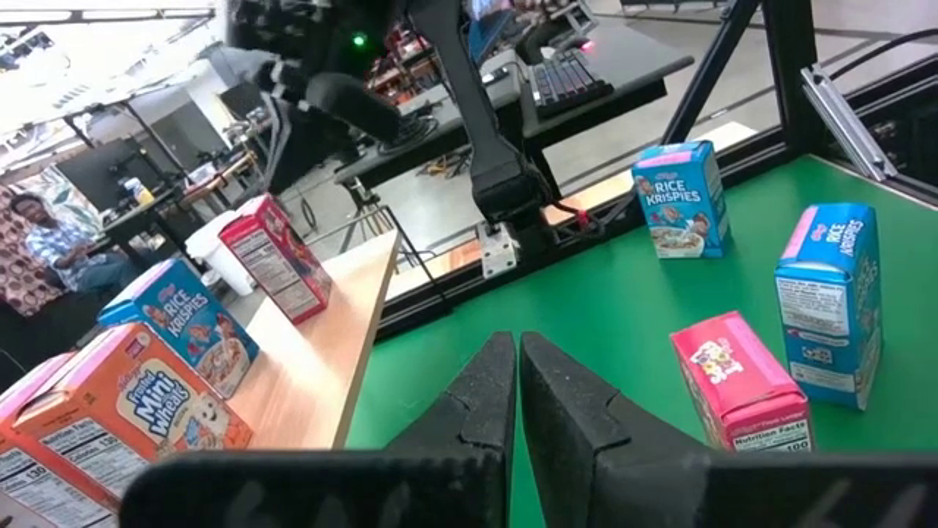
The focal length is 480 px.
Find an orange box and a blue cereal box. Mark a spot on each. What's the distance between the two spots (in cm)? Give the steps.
Orange box: at (125, 409), depth ~ 28.1 cm
Blue cereal box: at (828, 264), depth ~ 27.7 cm
Difference in the image plane ~ 42.7 cm
Depth difference = 28.1 - 27.7 = 0.4 cm
Straight-line distance = sqrt(difference in the image plane**2 + depth difference**2) = sqrt(42.7**2 + 0.4**2) = 42.7 cm
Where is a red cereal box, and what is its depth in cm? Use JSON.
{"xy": [751, 402], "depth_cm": 23.4}
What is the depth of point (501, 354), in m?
0.091
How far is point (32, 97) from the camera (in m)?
3.732
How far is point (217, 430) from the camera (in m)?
0.340
